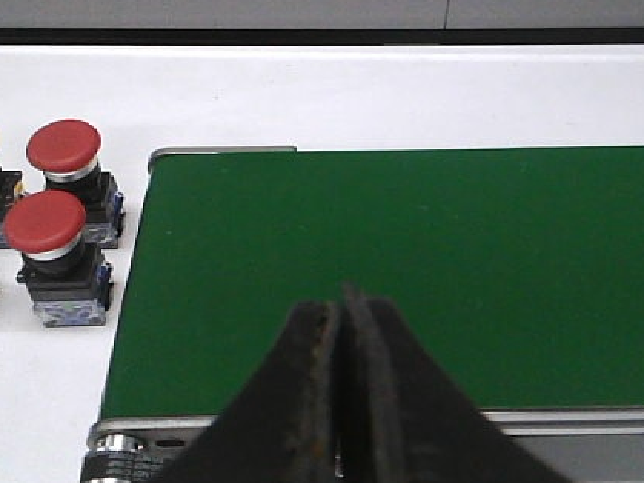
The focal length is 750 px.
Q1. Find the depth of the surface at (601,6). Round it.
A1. Depth: 55 centimeters.

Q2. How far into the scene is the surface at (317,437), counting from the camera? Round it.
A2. 8 centimeters, roughly.

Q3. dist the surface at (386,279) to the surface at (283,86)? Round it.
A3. I'd say 24 centimeters.

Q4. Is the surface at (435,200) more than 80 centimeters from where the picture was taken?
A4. no

